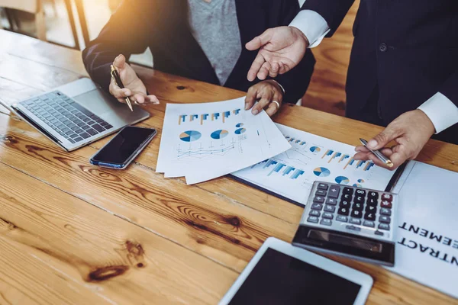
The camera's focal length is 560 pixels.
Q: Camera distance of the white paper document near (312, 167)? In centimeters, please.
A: 97.3 centimeters from the camera.
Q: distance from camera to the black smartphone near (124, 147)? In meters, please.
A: Approximately 1.042 meters.
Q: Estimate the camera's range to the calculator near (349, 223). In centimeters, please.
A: Estimated at 83.0 centimeters.
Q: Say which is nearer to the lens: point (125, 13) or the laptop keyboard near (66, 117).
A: The laptop keyboard near (66, 117) is nearer the lens.
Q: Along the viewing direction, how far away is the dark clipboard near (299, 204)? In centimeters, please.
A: Close to 90.3 centimeters.
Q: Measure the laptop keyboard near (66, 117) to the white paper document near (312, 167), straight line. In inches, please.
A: Roughly 20.2 inches in a straight line.
